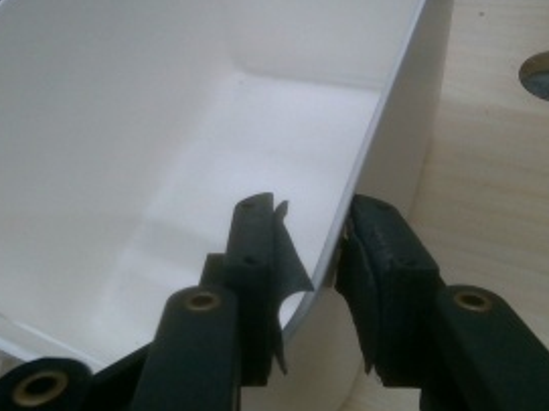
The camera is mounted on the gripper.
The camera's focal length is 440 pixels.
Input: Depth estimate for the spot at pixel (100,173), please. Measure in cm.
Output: 26.4 centimeters
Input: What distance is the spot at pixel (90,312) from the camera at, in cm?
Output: 25.7 centimeters
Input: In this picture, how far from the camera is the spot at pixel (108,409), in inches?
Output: 2.4 inches
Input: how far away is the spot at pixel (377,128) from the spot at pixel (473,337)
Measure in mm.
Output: 68 millimeters
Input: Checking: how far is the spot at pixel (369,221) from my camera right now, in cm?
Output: 8.9 centimeters
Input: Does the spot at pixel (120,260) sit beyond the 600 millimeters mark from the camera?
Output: No
